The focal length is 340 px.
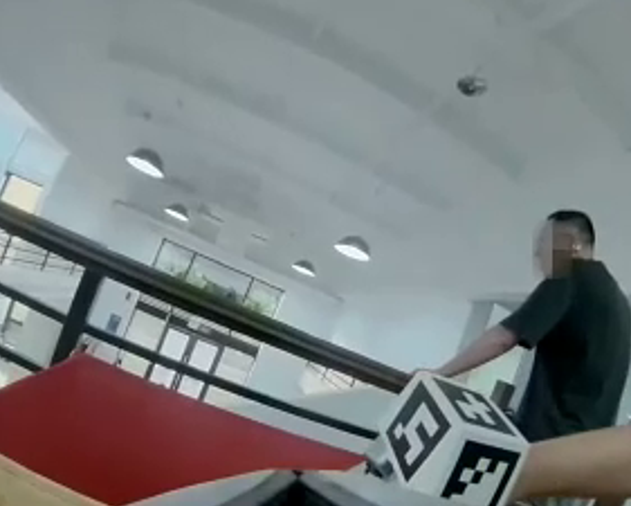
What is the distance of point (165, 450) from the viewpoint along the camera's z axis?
1.645 ft

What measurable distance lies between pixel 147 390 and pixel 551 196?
4.18 m

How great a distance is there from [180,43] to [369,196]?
340.2cm

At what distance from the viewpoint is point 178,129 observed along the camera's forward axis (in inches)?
200.65

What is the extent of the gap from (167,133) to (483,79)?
4.68m

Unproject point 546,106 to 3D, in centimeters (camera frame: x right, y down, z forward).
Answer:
(217.1, -141.6, 282.2)

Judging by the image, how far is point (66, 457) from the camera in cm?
33.7

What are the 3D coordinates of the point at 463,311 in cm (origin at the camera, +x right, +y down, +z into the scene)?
(190.7, 71.7, 414.3)

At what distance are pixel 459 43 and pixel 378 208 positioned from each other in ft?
10.03

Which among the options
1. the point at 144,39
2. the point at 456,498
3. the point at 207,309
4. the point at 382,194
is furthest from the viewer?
the point at 382,194

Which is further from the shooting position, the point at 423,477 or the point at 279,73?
the point at 279,73

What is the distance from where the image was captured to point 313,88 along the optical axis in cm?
385.2

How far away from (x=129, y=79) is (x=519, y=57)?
5.14m

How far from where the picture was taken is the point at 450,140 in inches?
149.95

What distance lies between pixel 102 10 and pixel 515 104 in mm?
4794

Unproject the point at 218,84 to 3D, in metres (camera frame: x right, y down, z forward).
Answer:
(-1.240, -2.261, 4.227)

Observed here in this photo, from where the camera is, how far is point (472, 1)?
2.28 meters

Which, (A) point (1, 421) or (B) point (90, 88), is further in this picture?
(B) point (90, 88)

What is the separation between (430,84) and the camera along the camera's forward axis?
3.23 metres

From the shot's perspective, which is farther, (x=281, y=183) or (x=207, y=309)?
(x=281, y=183)

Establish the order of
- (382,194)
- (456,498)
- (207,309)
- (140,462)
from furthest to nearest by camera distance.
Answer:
(382,194) > (207,309) > (140,462) > (456,498)

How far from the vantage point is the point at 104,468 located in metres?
0.36

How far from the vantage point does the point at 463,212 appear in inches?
193.37
